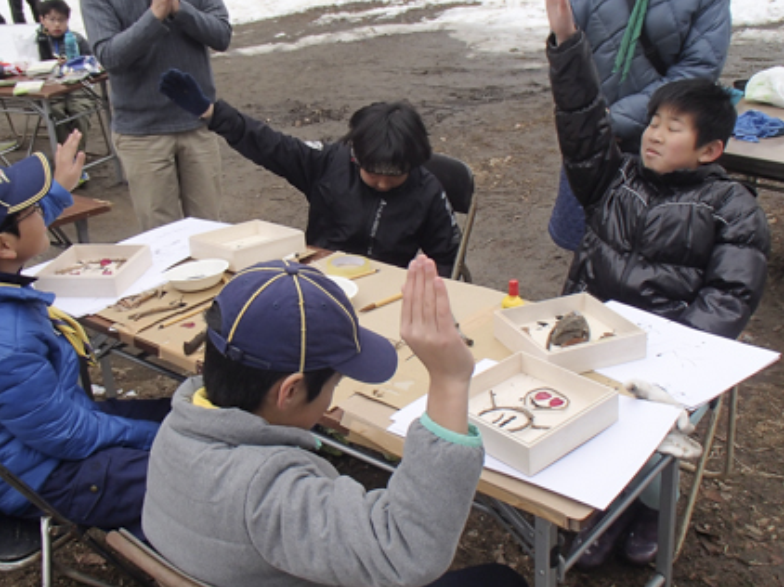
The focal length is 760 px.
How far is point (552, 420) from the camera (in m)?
1.77
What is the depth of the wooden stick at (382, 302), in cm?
258.0
